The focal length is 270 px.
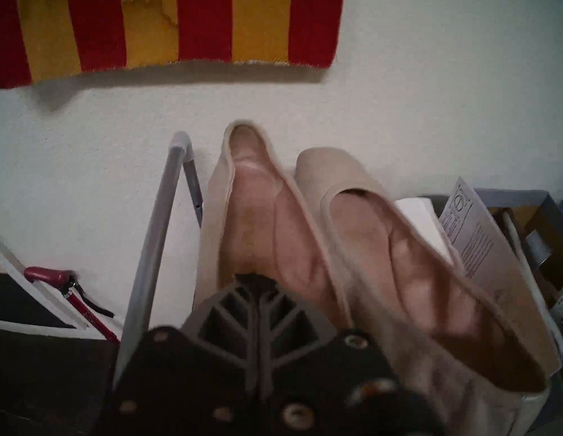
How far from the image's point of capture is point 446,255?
299 mm

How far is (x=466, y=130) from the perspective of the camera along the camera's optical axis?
1.105ft

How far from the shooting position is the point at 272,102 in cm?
28.9

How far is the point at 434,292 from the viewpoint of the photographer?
0.567 feet

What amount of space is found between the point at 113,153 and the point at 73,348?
0.782 metres

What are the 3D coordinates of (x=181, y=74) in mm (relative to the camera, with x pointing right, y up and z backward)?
(-100, 145, -255)

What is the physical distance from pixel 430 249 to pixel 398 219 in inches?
1.56

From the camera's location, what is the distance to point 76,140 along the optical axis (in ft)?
0.944

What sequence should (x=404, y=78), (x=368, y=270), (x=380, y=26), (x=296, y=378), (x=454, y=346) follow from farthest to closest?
(x=404, y=78)
(x=380, y=26)
(x=368, y=270)
(x=454, y=346)
(x=296, y=378)

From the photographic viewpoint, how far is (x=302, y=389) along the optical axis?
0.205 ft

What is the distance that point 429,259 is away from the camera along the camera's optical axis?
0.610 ft

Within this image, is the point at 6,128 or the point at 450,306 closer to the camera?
the point at 450,306

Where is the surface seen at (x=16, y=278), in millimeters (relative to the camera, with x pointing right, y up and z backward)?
(-560, -133, -467)

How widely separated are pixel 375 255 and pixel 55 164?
1.284ft

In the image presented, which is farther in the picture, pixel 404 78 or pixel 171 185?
pixel 404 78

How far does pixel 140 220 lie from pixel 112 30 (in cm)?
26.6

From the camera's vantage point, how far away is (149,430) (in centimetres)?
4.8

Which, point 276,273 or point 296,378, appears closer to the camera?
point 296,378

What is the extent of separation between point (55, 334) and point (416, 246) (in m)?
1.035

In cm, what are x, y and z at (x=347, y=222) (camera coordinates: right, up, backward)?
(5.4, -0.4, -22.5)

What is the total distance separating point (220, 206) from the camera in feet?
0.580

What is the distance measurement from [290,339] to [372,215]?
16.5cm

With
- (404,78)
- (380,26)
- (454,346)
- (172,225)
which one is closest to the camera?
(454,346)
